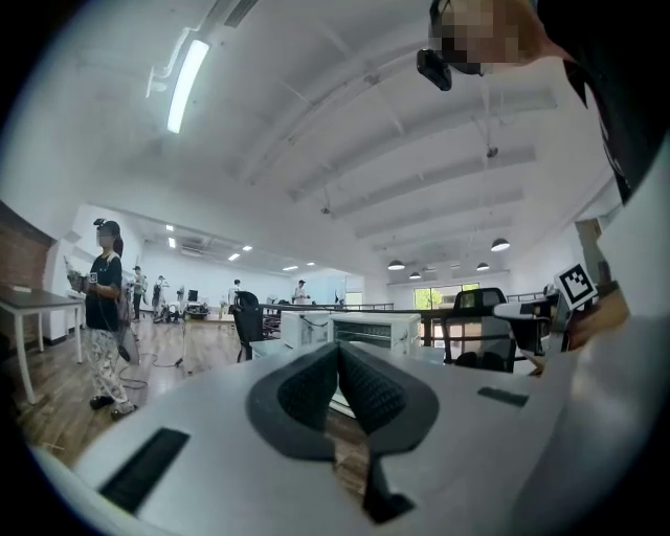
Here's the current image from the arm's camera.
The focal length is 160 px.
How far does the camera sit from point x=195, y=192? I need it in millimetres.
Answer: Estimated at 2030mm.
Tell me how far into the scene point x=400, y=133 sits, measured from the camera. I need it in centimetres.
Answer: The depth is 201.6cm.
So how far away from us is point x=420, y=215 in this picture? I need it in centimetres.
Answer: About 441.4cm.
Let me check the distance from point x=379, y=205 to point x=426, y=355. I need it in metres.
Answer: Straight line: 4.115m.
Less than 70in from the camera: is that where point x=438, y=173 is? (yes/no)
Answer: no
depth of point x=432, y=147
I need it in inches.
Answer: Its depth is about 88.3in.
